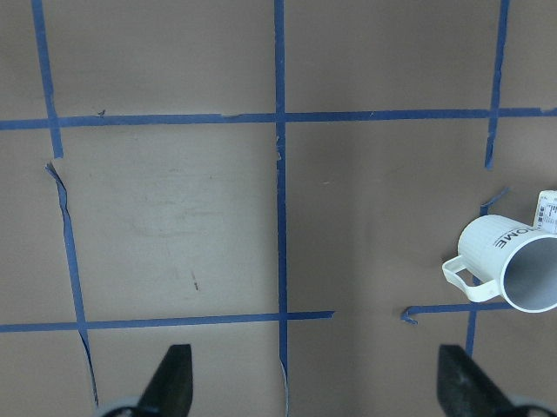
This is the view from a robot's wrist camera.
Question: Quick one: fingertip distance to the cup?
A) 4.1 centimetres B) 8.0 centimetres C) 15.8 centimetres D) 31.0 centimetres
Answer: D

